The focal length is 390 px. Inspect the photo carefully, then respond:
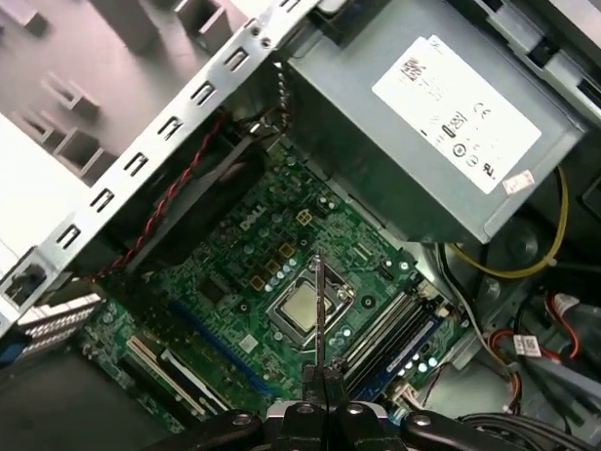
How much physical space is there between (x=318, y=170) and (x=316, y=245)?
66 mm

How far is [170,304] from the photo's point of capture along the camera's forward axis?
31.7 cm

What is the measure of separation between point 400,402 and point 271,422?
0.749 feet

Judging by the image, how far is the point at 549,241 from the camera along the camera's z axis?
0.342 metres

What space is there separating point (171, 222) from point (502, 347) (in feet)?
0.881

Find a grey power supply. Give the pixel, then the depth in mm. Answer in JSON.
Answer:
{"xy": [437, 119], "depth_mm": 192}

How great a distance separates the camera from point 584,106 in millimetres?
186

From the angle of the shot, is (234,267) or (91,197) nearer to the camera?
(91,197)

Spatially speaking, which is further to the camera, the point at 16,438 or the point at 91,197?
the point at 16,438

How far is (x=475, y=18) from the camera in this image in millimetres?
190

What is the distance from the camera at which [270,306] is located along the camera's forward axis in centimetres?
32.3

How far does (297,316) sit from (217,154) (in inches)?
6.96

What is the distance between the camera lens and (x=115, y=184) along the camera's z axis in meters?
0.172

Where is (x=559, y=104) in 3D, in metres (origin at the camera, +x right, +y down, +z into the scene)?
(0.129, -0.060, 0.193)

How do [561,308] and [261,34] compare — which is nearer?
[261,34]

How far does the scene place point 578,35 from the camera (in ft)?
0.592

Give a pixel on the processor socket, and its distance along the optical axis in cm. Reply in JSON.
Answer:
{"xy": [301, 309], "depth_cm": 32.2}

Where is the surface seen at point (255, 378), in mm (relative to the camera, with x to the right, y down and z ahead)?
(-37, 126, 315)

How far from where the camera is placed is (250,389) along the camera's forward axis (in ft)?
0.984
